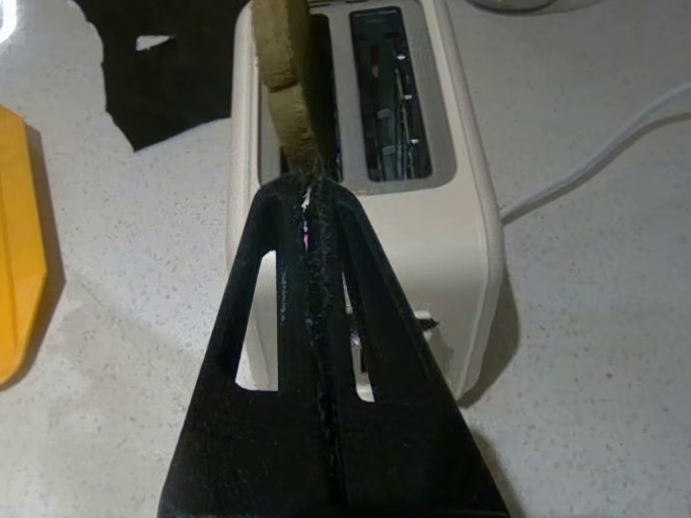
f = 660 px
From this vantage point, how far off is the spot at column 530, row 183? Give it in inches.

Maybe 20.8 in.

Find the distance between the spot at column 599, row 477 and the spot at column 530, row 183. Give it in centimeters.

Somewhere around 21.9 cm.

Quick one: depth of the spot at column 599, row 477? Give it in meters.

The camera is 0.410 m from the spot at column 599, row 477.

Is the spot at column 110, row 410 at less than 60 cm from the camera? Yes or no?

Yes.

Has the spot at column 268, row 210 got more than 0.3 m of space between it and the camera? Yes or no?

No.

